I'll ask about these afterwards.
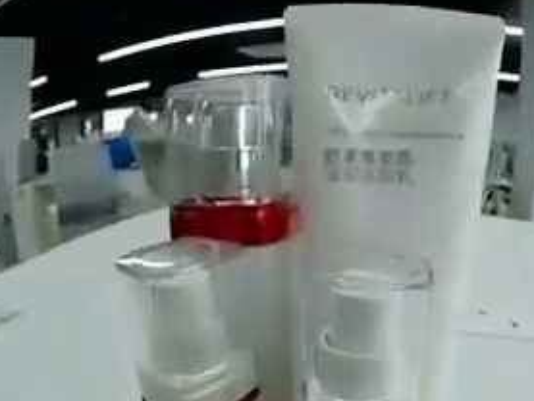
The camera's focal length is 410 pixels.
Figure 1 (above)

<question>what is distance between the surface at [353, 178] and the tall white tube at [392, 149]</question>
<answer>1.2 centimetres</answer>
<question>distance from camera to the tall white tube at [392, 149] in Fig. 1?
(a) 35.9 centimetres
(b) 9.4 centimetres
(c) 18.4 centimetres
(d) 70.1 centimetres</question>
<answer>b</answer>
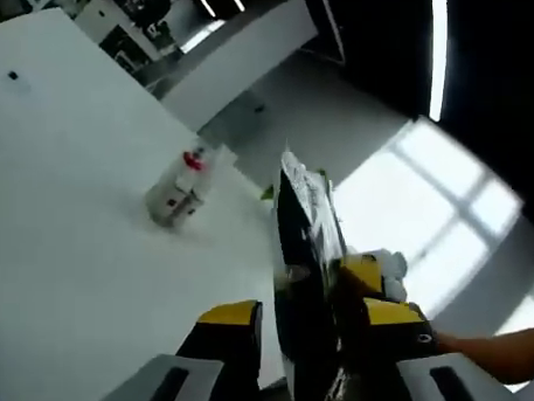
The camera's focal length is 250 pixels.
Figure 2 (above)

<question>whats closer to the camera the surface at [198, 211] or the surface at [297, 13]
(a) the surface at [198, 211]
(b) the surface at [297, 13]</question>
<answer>a</answer>
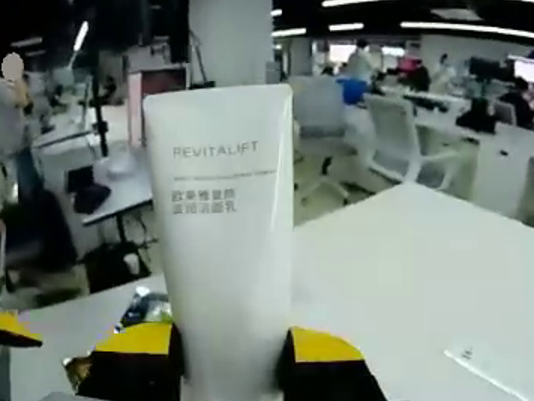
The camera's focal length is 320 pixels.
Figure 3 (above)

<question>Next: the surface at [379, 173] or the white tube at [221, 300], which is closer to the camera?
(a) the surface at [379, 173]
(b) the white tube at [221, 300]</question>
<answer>b</answer>
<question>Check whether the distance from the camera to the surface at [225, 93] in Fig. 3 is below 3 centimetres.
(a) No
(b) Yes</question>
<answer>a</answer>
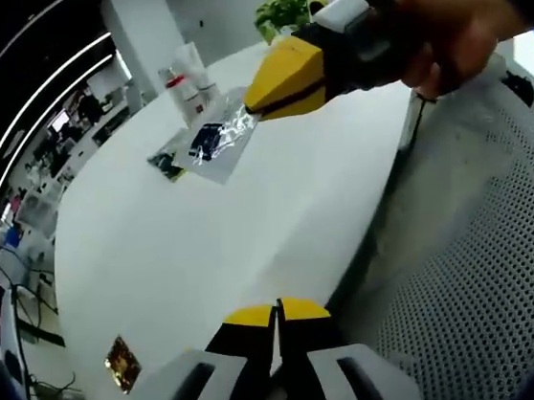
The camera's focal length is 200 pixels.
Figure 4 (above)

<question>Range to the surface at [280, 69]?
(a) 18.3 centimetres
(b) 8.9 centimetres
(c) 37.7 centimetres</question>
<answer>b</answer>
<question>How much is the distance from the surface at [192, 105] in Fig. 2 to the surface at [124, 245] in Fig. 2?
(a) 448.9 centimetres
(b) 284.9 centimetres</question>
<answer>b</answer>
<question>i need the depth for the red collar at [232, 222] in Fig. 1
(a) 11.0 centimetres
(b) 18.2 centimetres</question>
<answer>a</answer>
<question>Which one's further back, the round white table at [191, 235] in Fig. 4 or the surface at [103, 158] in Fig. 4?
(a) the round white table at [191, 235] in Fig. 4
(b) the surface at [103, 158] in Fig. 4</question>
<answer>b</answer>
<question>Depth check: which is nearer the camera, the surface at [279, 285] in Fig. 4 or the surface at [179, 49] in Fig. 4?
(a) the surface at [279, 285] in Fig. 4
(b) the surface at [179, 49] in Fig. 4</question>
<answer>a</answer>
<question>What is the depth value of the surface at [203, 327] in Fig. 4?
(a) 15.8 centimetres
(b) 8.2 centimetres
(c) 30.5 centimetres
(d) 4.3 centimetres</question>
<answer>a</answer>
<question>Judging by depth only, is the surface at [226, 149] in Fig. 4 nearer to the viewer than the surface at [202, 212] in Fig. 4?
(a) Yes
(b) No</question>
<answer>a</answer>
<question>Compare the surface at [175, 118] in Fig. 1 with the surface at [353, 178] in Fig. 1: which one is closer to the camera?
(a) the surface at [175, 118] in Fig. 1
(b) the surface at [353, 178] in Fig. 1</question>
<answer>b</answer>
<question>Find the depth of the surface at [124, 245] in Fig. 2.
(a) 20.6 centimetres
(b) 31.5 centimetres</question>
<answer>b</answer>
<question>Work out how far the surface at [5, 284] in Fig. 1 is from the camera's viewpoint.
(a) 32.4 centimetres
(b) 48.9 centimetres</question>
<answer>b</answer>
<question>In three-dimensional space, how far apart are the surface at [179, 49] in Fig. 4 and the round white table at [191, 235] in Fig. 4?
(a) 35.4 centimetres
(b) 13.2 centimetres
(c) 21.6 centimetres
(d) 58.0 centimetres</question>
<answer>a</answer>
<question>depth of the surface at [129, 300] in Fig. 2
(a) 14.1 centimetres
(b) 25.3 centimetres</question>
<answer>b</answer>
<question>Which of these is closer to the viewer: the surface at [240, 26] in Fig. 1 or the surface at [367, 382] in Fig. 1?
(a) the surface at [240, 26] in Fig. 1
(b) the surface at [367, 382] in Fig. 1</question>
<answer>b</answer>
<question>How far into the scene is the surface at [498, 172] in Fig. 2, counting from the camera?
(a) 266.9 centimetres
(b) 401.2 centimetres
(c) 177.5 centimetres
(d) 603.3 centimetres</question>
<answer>c</answer>
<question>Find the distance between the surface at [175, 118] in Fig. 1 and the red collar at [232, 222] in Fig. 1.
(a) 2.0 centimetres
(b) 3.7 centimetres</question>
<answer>b</answer>
